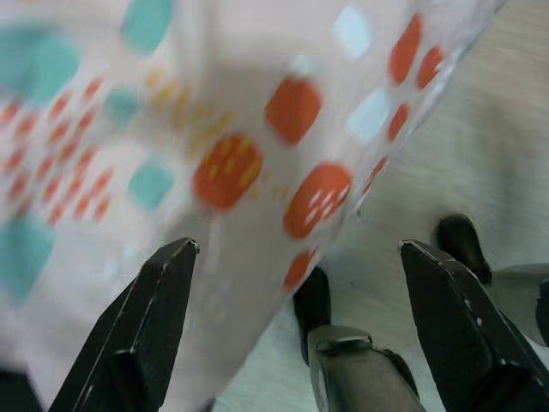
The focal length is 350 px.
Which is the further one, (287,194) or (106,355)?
(287,194)

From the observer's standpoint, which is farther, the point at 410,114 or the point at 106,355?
the point at 410,114

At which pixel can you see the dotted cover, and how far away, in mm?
(222, 146), 139 mm

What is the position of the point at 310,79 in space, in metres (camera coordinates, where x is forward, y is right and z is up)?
(0.146, 0.014, 0.052)

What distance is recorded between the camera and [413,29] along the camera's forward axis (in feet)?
0.569

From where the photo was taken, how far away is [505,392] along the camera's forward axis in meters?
0.068

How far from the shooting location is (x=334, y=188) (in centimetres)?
17.3

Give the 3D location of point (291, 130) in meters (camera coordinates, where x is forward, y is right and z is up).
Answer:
(0.150, 0.006, 0.032)

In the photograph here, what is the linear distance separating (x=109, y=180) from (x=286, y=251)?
0.086 meters

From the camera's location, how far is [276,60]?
0.139 metres

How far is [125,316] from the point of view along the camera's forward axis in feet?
0.243

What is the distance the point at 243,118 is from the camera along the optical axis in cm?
14.0

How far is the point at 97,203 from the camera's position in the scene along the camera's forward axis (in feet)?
0.431

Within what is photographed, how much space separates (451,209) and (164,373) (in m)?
0.705

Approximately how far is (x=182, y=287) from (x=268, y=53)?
0.312ft

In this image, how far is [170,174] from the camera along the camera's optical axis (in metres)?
0.134

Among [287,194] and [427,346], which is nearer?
[427,346]
